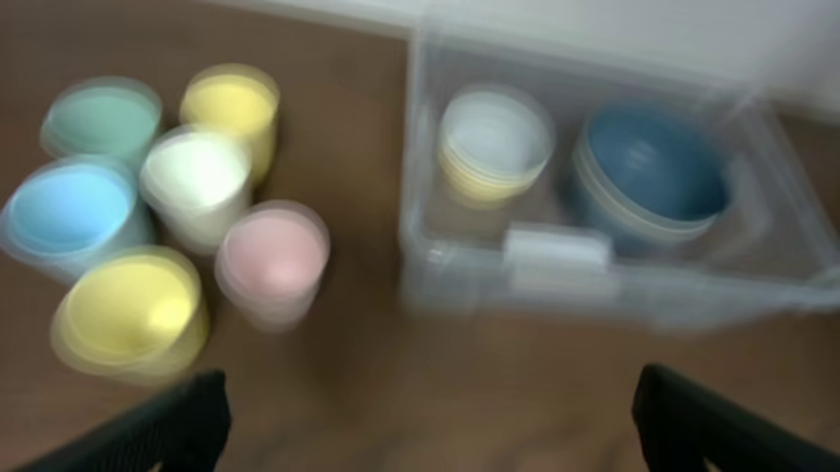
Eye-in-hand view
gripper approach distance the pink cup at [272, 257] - 26 cm
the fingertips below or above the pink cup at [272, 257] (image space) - below
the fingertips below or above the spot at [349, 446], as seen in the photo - above
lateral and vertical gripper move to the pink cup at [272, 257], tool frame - left by 13 cm, then down by 11 cm
